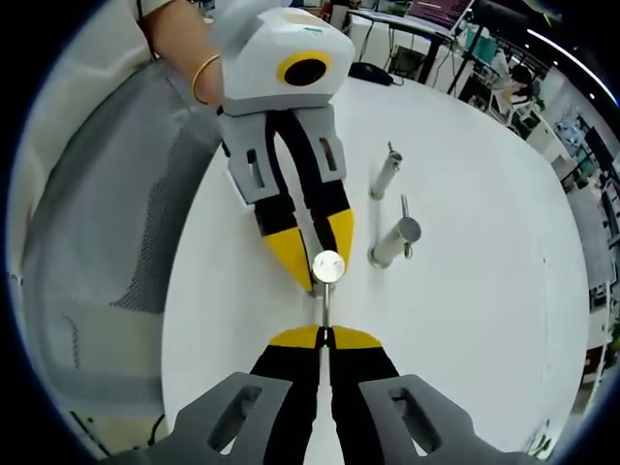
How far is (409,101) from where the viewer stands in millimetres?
330

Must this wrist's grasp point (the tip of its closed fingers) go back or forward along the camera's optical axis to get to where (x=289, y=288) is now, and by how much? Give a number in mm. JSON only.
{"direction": "forward", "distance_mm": 49}

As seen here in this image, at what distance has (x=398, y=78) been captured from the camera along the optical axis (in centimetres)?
38.0

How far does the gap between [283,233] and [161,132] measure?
22.4 cm

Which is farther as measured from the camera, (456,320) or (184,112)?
(184,112)

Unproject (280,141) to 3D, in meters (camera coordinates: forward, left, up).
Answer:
(0.244, 0.052, 0.123)

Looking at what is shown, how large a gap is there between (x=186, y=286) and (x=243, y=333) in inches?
2.88

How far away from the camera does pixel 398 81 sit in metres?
0.370

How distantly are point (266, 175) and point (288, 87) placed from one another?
55 mm

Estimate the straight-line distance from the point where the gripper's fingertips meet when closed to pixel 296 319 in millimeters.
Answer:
47

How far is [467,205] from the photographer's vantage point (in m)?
0.232

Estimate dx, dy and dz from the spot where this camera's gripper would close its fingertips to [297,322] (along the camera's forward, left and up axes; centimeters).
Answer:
(3.8, 2.3, -1.1)

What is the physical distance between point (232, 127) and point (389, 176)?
143 millimetres

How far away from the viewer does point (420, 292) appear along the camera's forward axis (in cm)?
18.2

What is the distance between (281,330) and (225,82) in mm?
182

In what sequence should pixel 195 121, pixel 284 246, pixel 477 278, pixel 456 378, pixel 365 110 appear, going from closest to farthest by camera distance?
pixel 284 246
pixel 456 378
pixel 477 278
pixel 195 121
pixel 365 110

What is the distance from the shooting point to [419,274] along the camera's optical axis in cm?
18.9

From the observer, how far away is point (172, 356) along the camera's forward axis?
135mm

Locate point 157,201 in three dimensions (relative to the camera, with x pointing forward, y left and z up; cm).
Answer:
(19.2, 20.0, 4.4)

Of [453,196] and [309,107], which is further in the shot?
[453,196]

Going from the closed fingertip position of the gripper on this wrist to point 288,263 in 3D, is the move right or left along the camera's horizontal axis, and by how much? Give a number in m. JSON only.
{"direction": "left", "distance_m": 0.024}

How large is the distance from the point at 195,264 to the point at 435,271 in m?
0.245

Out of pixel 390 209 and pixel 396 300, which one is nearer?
pixel 396 300

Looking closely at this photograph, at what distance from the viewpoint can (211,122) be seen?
0.242 metres

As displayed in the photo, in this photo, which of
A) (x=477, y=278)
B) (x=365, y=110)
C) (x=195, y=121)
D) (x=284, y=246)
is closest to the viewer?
(x=284, y=246)

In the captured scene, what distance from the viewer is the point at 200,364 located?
138 millimetres

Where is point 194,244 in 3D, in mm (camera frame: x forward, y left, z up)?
(182, 128, -8)
